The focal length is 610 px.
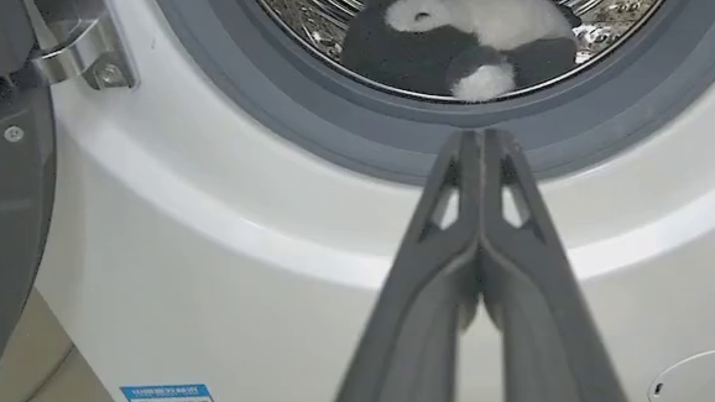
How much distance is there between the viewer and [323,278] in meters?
0.437

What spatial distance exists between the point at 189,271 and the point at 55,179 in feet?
0.356

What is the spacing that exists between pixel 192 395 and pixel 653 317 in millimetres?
372

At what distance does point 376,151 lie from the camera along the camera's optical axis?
386 mm

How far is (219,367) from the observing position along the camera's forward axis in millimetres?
522

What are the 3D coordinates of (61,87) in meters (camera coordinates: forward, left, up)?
(0.366, 0.160, 0.064)

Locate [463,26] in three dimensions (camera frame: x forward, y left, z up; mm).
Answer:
(485, -84, 143)

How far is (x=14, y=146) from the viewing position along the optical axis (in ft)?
1.054

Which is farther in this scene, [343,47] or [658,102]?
[343,47]

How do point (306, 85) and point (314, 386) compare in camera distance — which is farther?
point (314, 386)

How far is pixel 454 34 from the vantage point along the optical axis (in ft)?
1.575

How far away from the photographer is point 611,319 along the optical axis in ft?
1.445

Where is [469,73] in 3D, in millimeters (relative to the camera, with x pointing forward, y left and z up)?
(438, -80, 93)

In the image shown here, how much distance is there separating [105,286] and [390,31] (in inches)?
10.67

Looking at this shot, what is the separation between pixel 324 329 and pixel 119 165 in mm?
182

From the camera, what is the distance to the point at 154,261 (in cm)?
44.2

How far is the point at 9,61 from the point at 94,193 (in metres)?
0.120

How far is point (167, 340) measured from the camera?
0.502m

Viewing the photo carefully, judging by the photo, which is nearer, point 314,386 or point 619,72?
point 619,72

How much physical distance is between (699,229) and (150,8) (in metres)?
0.358

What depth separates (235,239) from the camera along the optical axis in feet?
1.399
